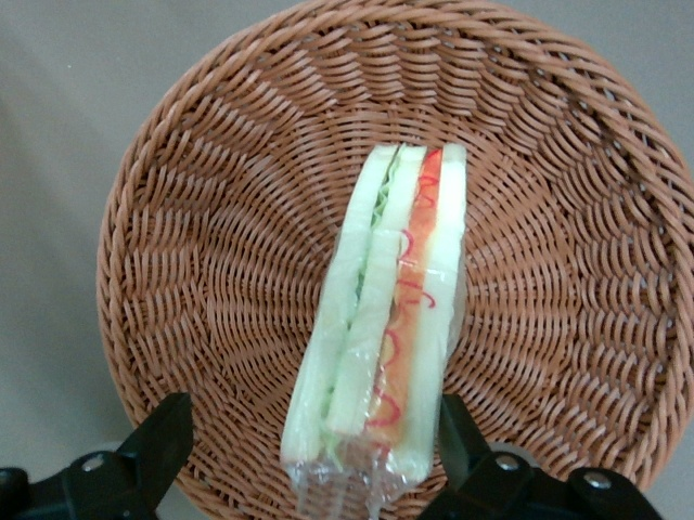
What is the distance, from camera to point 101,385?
29.2cm

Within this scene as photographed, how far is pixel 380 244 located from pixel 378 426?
0.069 metres

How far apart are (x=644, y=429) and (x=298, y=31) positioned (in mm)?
236

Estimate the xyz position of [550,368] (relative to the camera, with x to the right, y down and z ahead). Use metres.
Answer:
(0.110, 0.057, 0.229)

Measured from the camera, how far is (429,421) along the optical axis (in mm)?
137

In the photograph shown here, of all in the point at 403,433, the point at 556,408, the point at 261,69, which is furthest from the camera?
the point at 556,408

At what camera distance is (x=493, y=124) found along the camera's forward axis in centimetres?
21.1

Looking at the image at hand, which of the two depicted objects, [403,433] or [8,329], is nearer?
[403,433]

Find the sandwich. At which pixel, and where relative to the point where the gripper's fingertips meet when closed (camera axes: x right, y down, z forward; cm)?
(385, 326), offset (2.5, -3.1, -1.4)

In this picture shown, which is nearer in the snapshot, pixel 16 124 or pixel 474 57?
pixel 474 57

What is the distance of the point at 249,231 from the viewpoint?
0.809 ft

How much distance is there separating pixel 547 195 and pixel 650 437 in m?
0.121

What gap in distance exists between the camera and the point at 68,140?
0.881 ft

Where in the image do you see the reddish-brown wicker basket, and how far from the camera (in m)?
(207, 272), 0.256 m

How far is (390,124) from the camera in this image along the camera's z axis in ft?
0.737

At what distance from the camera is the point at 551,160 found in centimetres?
20.6

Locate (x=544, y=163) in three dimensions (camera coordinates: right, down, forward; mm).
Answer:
(97, -51, 209)

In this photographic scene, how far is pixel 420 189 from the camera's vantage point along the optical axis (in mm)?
184

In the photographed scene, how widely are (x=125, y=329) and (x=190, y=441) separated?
107mm
